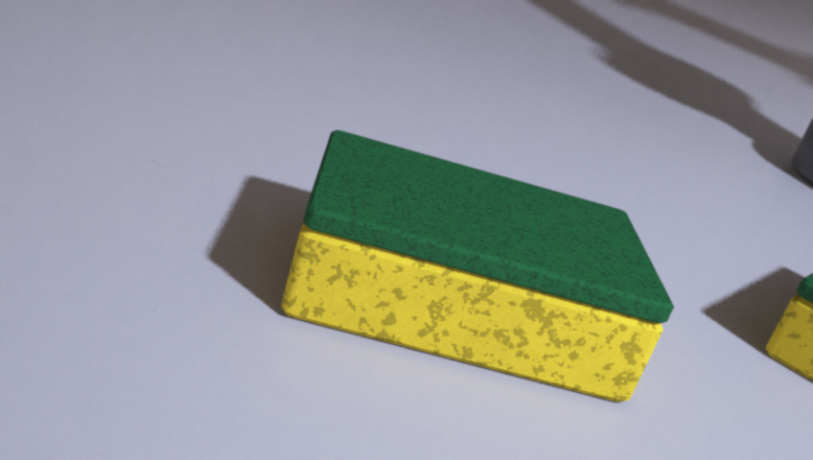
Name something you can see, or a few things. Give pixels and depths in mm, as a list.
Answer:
- sponge (476, 268): 219 mm

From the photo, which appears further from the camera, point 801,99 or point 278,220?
point 801,99

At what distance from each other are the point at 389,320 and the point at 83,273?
0.252ft

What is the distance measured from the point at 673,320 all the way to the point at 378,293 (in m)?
0.120

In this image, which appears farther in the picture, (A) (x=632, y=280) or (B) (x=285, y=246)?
(B) (x=285, y=246)

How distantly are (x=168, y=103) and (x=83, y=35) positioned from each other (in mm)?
74

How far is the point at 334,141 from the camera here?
259 mm

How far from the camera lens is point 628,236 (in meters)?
0.258

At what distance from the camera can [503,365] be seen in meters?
0.230

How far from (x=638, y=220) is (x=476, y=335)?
0.554 feet

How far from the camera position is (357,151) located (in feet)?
0.841

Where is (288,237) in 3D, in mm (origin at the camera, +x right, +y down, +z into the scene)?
(-36, 2, 268)

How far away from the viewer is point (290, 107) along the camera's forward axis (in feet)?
1.231

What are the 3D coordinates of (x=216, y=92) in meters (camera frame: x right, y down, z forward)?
(-0.079, -0.057, 0.366)

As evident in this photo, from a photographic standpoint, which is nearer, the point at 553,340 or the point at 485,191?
the point at 553,340

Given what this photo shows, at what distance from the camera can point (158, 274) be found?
0.228m

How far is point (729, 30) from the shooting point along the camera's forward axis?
1.137 m

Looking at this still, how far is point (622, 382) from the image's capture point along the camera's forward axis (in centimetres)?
23.1
